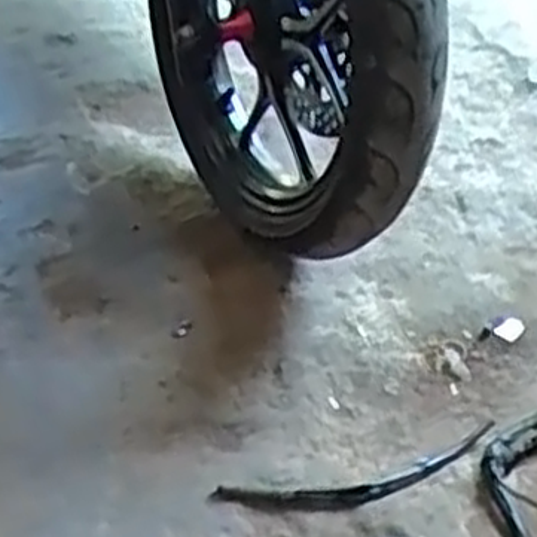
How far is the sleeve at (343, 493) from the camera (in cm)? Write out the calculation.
Opposite edges: (210, 497), (490, 429)
Physical size ~ 26.4 cm
Apparent size = sqrt((490 - 210)**2 + (497 - 429)**2) = 288 px
Focal length ~ 1090 px
Depth = focal length * physical size / apparent size = 1090 * 26.4 / 288 = 99.9 cm
